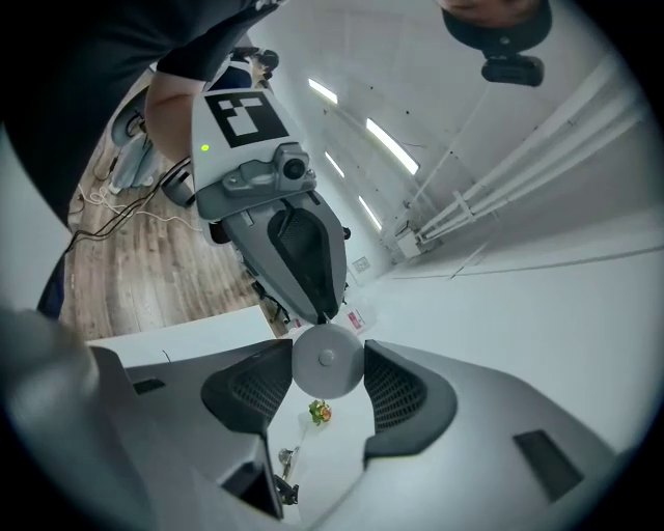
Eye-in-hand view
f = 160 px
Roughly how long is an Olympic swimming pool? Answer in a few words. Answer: 50 metres
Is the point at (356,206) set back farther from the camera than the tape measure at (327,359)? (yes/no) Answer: Yes
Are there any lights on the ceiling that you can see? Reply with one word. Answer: Yes
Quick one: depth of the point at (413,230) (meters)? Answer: Approx. 2.93 m
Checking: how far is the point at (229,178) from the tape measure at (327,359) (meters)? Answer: Approx. 0.14 m
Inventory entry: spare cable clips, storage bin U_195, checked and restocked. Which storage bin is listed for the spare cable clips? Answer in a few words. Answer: Bin U_195
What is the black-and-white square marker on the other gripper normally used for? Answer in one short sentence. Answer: It is normally used to help cameras track position and orientation.
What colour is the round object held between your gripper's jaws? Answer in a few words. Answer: It is grey.
